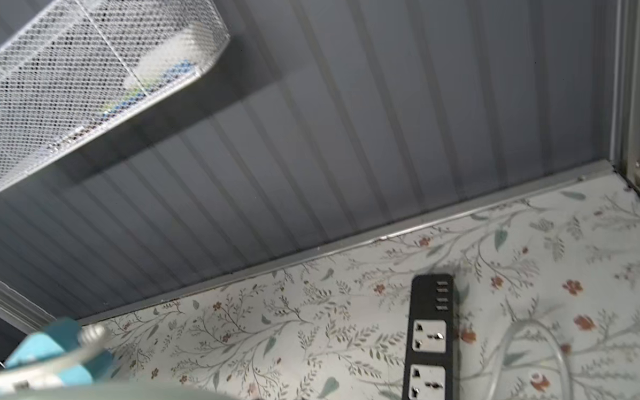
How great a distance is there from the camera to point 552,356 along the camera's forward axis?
37.1 centimetres

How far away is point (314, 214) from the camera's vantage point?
1.976 ft

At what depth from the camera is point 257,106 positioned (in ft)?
1.60

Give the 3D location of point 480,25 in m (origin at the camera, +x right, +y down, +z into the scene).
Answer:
(0.175, -0.179, 0.427)

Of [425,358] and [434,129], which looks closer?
[425,358]

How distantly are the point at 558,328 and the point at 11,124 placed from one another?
63.7cm

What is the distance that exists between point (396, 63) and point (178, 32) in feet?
0.83

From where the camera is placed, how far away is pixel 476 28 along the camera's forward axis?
0.43 metres

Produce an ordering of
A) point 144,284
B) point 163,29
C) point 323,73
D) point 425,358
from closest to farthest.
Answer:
point 163,29
point 425,358
point 323,73
point 144,284

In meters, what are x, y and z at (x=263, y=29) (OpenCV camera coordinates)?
(-0.069, -0.188, 0.429)

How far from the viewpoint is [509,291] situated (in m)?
0.43

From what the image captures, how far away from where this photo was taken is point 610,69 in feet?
1.49

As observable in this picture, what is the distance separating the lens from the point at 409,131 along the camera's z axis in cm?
50.7

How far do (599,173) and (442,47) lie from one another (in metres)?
0.26

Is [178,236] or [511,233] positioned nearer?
[511,233]

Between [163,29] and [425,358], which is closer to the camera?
[163,29]

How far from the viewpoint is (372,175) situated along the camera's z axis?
0.55 m

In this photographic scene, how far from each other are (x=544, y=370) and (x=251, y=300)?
0.41 m

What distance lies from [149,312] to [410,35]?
0.66m

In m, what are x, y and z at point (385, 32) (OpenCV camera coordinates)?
(0.072, -0.179, 0.431)

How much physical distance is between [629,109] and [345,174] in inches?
13.42

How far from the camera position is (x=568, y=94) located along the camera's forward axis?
1.555ft

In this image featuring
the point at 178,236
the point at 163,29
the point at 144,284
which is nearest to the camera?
the point at 163,29
